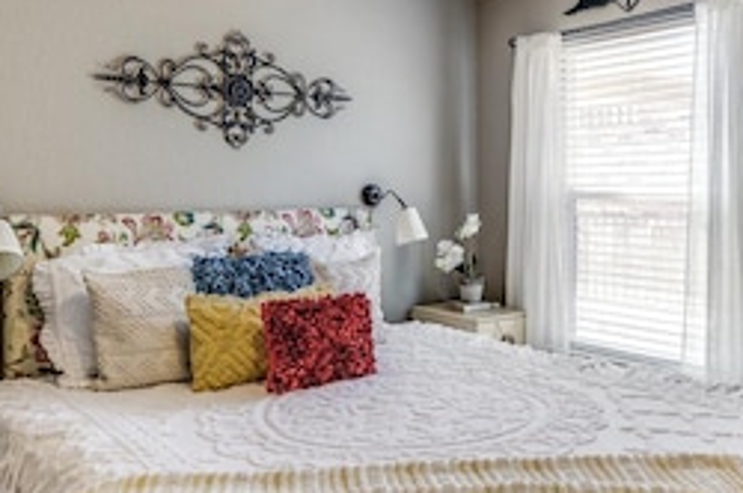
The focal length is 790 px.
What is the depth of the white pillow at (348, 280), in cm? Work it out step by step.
Edges: (373, 249), (373, 325)
Physical size: about 29.0 cm
Apparent size = 325 - 249 = 76 px
Distance from the camera = focal length * physical size / apparent size = 790 * 29.0 / 76 = 301.4 cm
